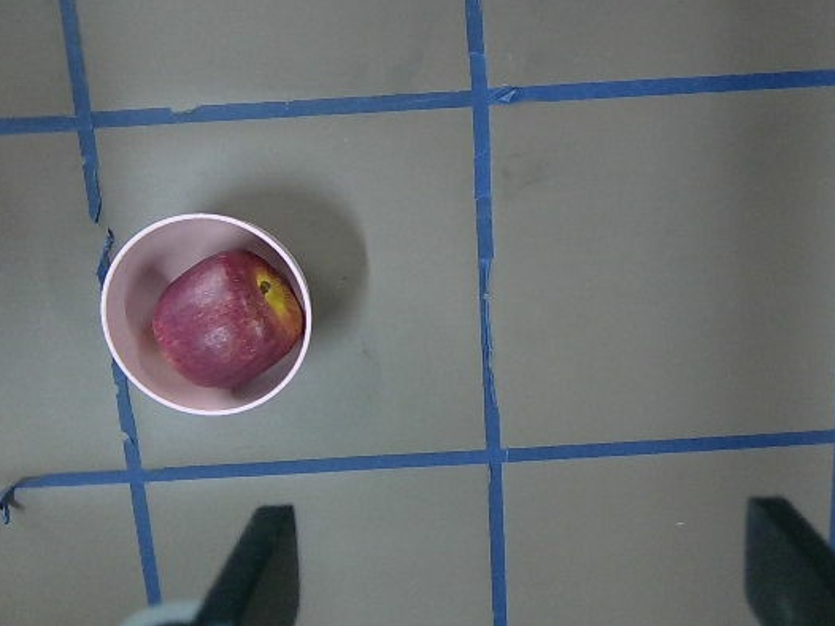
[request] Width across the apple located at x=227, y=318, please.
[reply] 8.2 centimetres
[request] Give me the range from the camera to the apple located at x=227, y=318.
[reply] 42.0 centimetres
